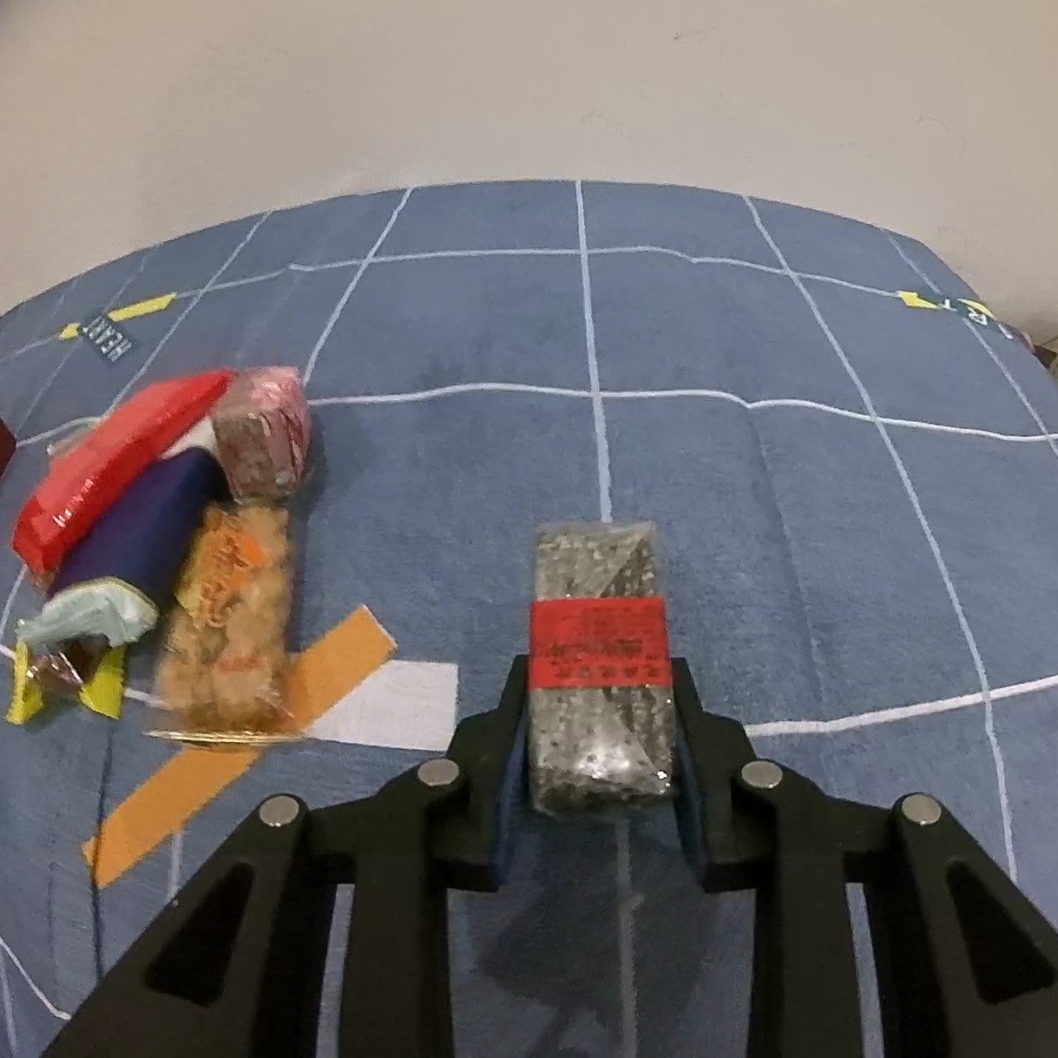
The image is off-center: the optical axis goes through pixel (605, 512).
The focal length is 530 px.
Query: Write the position of the red label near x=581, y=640 relative to the camera as x, y, z, in centimetres, using the axes x right, y down, z forward.
Result: (-0.3, 2.1, 9.8)
